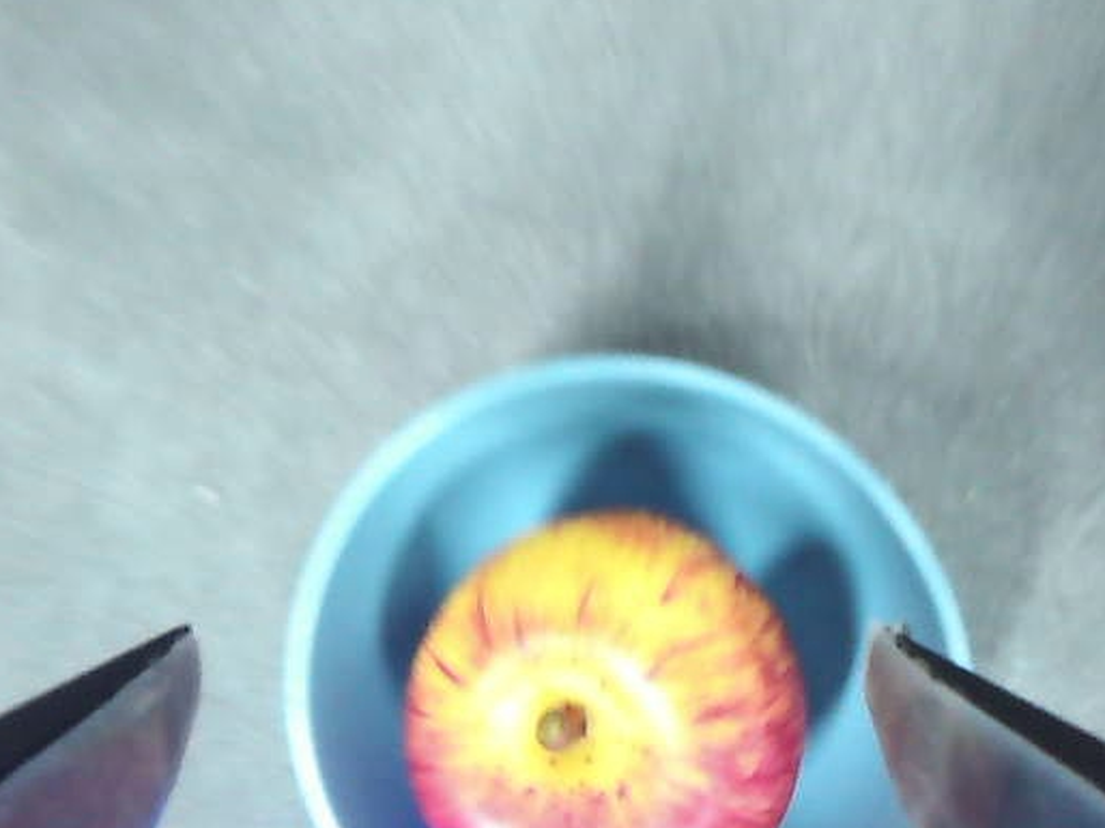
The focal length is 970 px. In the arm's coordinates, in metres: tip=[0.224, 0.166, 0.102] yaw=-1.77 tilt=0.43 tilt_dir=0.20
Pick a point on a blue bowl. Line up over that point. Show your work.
Blue bowl: at (345, 596)
Spot straight below the gripper: (574, 625)
Error right in the image ~ -0.047 m
Error up in the image ~ 0.002 m
Image right, in the arm's axes = (cos(yaw), sin(yaw)) = (cos(-1.77), sin(-1.77)) = (-0.198, -0.980)
Image up, in the arm's axes = (-sin(yaw), cos(yaw)) = (0.980, -0.198)
Move = error right * image right + error up * image up = -0.047 * (-0.198, -0.980) + 0.002 * (0.980, -0.198) = (0.011, 0.046) m
New position = tip + move = (0.224, 0.166) + (0.011, 0.046) = (0.235, 0.212) m
Length of the move = sqrt(0.011**2 + 0.046**2) = 0.047 m
Lined up already (within 0.02 m)? 0.047 >= 0.02, so no
